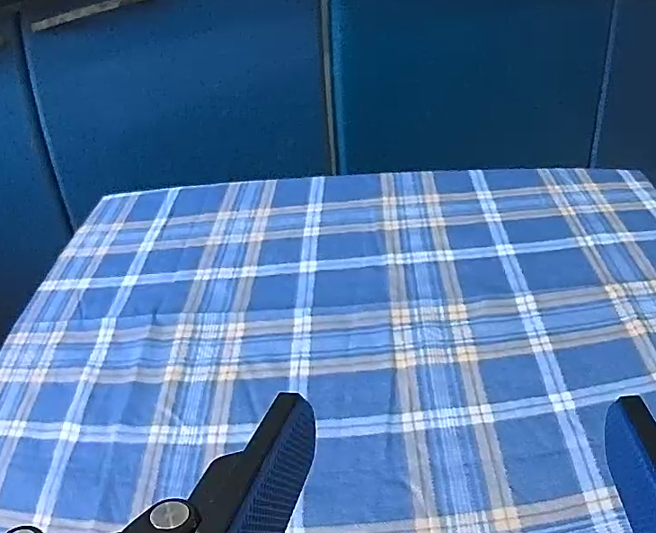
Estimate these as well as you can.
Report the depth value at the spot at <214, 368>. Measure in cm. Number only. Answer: 35
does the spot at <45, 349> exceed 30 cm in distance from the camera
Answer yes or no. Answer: yes
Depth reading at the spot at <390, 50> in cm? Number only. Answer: 69
